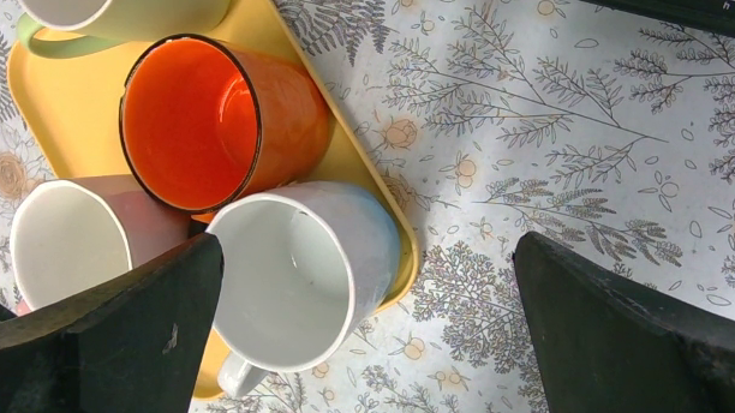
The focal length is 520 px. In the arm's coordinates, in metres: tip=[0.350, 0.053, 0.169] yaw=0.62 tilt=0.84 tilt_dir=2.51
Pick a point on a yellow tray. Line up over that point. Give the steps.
Yellow tray: pixel (73, 91)
Spot straight below the gripper: (465, 187)
Offset right in the image ≈ -0.295 m
Offset up in the image ≈ 0.065 m
Image right, in the arm's axes = (cos(yaw), sin(yaw)) = (cos(0.62), sin(0.62)) = (0.814, 0.581)
Image up, in the arm's axes = (-sin(yaw), cos(yaw)) = (-0.581, 0.814)
Move = offset right × image right + offset up × image up = -0.295 × (0.814, 0.581) + 0.065 × (-0.581, 0.814) = (-0.278, -0.118) m
Goal = tip + move = (0.350, 0.053) + (-0.278, -0.118) = (0.072, -0.065) m
Distance to move = √((-0.278)² + (-0.118)²) = 0.302 m
Lined up to begin with (within 0.02 m)? 0.302 ≥ 0.02, so no
